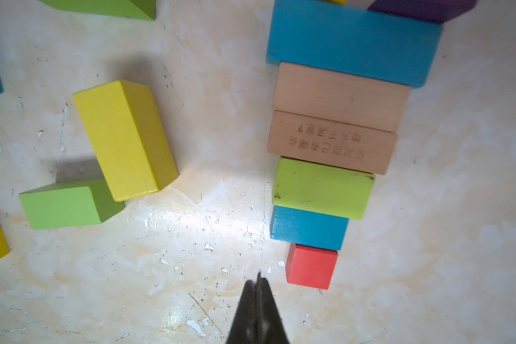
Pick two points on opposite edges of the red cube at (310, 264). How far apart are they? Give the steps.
Physical size ≈ 2.9 cm
Endpoints: (307, 286), (314, 247)
Apparent size = √((314 - 307)² + (286 - 247)²) = 40 px
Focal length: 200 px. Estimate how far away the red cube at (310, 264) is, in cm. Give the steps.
Distance from the camera = focal length × physical size / apparent size = 200 × 2.9 / 40 = 14.5 cm
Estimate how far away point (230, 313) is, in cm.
17.7
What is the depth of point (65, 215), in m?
0.132
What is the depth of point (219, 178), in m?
0.147
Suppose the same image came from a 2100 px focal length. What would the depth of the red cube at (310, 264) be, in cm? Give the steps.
Distance from the camera = focal length × physical size / apparent size = 2100 × 2.9 / 40 = 152.2 cm
